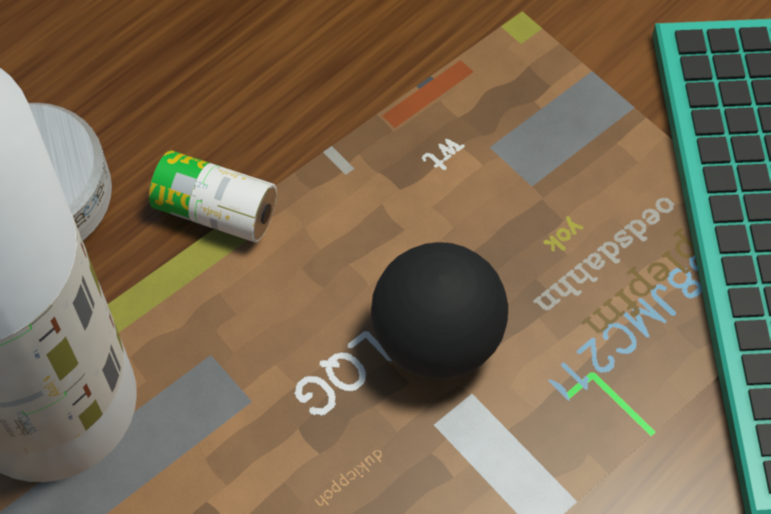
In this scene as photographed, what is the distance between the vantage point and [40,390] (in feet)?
1.857

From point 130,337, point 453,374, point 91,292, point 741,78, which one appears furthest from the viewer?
point 741,78

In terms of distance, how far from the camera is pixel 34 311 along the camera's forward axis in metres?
0.517

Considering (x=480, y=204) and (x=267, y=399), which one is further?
(x=480, y=204)

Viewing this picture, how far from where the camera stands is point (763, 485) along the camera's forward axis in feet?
2.092

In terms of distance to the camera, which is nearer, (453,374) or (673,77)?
(453,374)

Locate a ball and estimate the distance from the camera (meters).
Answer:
(439, 311), 0.625 meters

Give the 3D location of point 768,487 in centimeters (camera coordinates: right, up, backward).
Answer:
(18.5, -11.1, -63.5)

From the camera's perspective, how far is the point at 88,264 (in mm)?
564

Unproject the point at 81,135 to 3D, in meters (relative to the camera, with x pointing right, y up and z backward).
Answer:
(-0.164, 0.066, -0.709)

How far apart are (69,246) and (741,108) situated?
1.315 feet

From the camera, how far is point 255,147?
29.46 inches

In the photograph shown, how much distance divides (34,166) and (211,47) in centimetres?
32.5

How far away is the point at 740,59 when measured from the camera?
759 millimetres

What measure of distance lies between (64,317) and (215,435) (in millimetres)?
145

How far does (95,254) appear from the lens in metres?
0.713

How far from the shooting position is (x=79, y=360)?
0.573 metres

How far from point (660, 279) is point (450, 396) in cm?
13.3
